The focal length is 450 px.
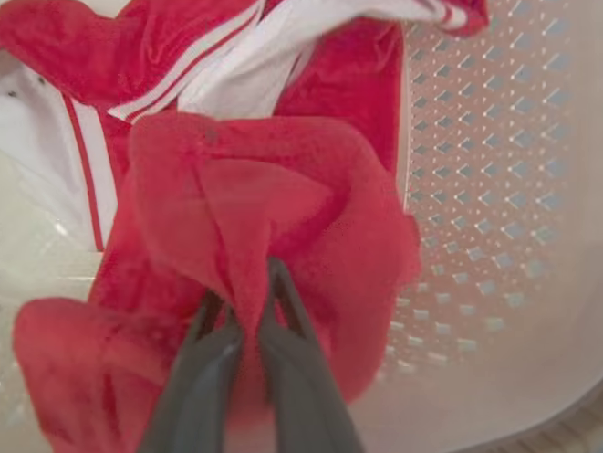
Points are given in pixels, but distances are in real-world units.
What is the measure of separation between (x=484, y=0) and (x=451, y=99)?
45 millimetres

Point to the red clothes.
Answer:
(227,194)

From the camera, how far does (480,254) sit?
0.706 feet

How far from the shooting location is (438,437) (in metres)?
0.143

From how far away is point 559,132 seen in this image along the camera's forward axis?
186 millimetres

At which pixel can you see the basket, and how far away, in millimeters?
(546,202), 189 millimeters

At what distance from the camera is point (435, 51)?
0.233 m

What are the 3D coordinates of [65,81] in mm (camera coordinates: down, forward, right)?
(-64, 190, -104)

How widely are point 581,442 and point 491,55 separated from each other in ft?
0.530

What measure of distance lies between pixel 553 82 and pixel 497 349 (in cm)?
10.8

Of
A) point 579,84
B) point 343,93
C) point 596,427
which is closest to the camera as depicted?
point 596,427

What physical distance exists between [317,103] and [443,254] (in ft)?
0.327

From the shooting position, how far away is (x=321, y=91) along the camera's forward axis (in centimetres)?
22.0

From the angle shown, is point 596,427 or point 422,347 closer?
point 596,427

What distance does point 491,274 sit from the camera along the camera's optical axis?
0.205m

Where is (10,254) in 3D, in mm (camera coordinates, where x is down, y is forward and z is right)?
(14, 220, -152)

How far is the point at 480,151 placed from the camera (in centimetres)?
22.1

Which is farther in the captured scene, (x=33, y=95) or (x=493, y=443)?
(x=33, y=95)

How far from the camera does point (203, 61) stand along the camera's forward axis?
194 mm
